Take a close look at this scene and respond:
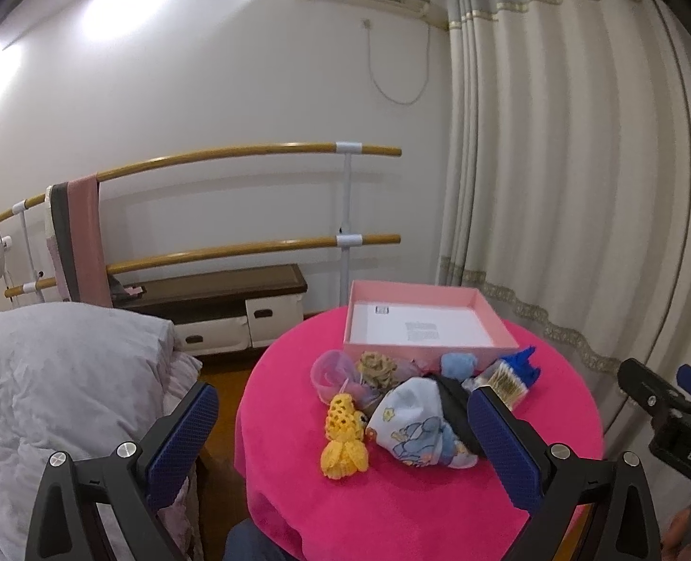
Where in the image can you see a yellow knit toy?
[344,438]

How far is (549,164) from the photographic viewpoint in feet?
3.321

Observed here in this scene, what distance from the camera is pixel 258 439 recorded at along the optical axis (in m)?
0.344

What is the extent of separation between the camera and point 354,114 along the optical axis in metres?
1.614

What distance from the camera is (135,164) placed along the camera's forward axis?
45.31 inches

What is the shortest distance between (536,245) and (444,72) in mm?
1335

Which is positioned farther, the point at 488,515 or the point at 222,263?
the point at 222,263

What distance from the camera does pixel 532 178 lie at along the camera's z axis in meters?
1.128

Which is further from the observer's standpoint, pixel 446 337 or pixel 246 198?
pixel 246 198

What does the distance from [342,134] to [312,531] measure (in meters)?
1.822

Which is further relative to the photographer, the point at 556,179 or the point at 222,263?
the point at 222,263

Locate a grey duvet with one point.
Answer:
(56, 374)

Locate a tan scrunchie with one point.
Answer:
(378,368)

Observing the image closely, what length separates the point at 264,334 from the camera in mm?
1728

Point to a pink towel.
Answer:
[87,240]

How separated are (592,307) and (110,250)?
2.604m

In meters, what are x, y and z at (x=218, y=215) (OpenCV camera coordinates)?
(-0.749, -0.394, 1.653)

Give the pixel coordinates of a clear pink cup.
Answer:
(332, 374)

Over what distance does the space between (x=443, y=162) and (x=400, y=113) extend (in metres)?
0.466

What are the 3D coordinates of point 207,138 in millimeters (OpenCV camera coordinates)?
(-766, -808, 1424)

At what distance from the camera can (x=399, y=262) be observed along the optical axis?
7.172ft

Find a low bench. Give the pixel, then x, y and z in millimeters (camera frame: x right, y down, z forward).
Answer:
(218, 287), at (-679, 33, 1513)

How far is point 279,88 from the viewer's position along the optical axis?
1.424 metres
